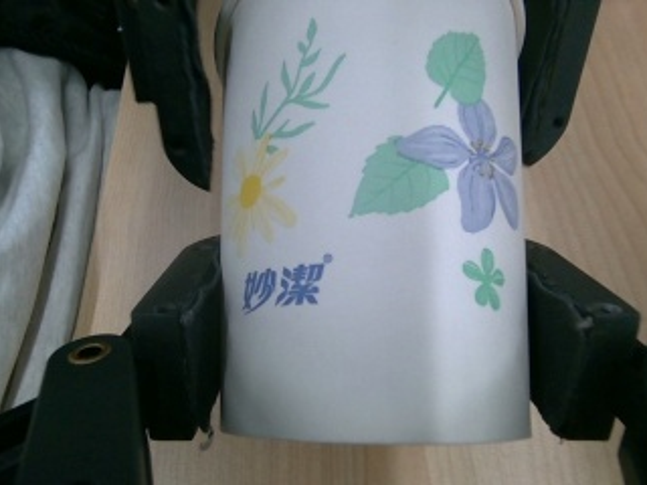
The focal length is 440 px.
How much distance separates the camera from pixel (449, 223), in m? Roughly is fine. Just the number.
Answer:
0.07
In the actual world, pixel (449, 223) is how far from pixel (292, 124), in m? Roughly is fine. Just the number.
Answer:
0.03
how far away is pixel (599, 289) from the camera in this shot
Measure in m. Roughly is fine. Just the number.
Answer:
0.07
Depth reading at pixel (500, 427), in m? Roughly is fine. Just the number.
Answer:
0.07
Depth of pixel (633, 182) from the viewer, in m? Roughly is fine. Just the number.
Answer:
0.19
